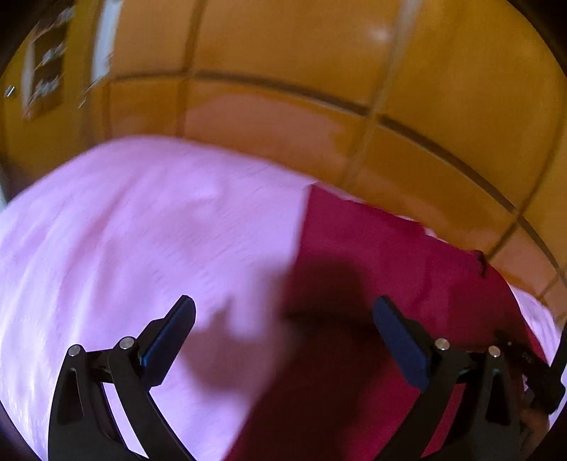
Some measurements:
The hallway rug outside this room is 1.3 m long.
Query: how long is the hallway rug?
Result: 1.3 m
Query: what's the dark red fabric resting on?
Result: It's lying on the pale pink bedcover.
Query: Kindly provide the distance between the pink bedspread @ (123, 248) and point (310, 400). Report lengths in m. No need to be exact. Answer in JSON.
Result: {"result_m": 0.20}
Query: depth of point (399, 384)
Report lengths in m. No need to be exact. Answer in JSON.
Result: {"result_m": 0.13}
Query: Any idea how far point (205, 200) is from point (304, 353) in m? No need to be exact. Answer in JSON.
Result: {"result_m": 0.18}
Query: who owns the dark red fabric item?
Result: Can't tell who owns it from a photo.
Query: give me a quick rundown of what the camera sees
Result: A bed with a pale pink, faintly patterned cover sits against a glossy orange-brown panelled surface. A dark red piece of fabric, possibly a garment, is spread over the bed. Black gripper fingers show at the bottom, with more black hardware at the lower right.
